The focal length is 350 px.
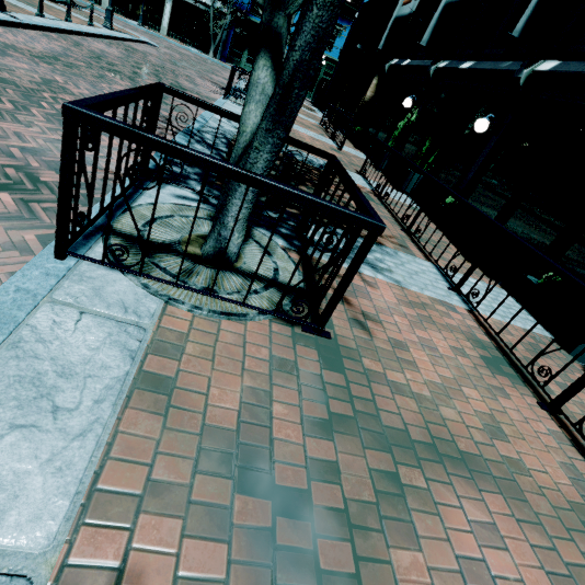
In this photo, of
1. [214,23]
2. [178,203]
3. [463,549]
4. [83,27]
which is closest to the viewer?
[463,549]

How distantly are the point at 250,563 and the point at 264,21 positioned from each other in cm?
322

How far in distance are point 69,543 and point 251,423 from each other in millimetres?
940

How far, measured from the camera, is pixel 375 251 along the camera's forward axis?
512cm

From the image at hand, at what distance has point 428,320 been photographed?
158 inches

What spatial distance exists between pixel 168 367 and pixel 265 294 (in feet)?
3.89

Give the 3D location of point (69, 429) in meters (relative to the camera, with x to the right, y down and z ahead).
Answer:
(-1.00, 0.61, 1.55)

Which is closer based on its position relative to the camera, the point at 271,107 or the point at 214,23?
the point at 271,107

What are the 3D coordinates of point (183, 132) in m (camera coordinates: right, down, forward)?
(-2.00, -2.95, 6.24)

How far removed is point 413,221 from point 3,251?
6.09 meters

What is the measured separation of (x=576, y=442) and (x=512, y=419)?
26.7 inches

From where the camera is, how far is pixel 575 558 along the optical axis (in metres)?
2.20

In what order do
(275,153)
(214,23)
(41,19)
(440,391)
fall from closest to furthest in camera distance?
(275,153) → (440,391) → (41,19) → (214,23)

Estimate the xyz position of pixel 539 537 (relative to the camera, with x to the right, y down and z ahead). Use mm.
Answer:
(1466, 1453, 2210)

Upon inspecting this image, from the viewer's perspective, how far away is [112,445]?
1.60 meters

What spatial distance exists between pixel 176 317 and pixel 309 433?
116cm

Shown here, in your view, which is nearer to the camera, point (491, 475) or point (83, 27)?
point (491, 475)

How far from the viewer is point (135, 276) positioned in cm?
253

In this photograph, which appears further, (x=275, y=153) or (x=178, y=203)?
(x=178, y=203)

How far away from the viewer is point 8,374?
5.32ft

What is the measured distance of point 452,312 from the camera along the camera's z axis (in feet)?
14.6

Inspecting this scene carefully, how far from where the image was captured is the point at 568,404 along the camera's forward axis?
12.2 feet

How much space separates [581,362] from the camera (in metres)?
5.00
